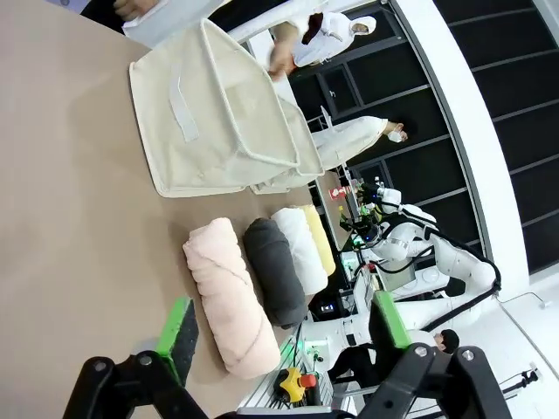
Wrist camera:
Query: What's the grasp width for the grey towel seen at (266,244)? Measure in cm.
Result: 6.7 centimeters
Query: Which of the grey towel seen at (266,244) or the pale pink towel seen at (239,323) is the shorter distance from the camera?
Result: the pale pink towel
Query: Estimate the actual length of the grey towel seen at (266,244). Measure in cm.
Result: 20.5 centimeters
